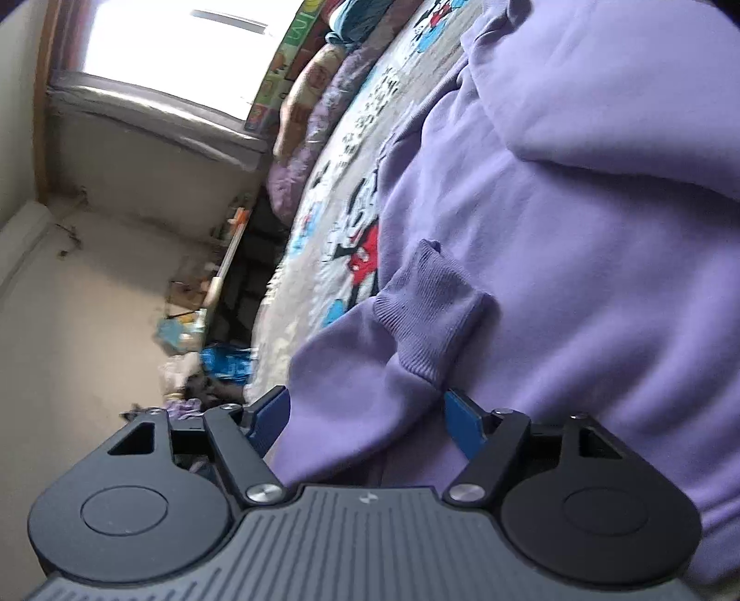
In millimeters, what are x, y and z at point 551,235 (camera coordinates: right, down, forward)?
(80, -32, 131)

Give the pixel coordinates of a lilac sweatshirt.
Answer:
(578, 231)

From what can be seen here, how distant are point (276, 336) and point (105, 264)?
1.77 m

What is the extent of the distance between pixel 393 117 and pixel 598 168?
44.2 centimetres

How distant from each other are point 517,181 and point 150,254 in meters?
2.29

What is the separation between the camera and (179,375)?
4.239 ft

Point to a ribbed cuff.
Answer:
(435, 315)

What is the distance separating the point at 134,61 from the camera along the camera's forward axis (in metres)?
1.18

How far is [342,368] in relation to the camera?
19.5 cm

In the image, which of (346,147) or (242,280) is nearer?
(346,147)

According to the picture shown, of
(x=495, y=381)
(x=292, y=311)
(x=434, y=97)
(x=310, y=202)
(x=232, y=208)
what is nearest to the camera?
(x=495, y=381)

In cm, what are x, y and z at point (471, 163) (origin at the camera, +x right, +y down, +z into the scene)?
(6.9, -9.7, 20.4)

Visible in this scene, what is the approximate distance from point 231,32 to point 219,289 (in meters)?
1.31

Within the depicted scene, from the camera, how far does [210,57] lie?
4.191 ft

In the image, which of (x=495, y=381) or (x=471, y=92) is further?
(x=471, y=92)

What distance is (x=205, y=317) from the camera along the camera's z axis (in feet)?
4.29

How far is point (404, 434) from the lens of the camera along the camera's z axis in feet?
0.50

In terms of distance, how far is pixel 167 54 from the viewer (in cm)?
121.0

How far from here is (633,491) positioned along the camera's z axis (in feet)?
0.15
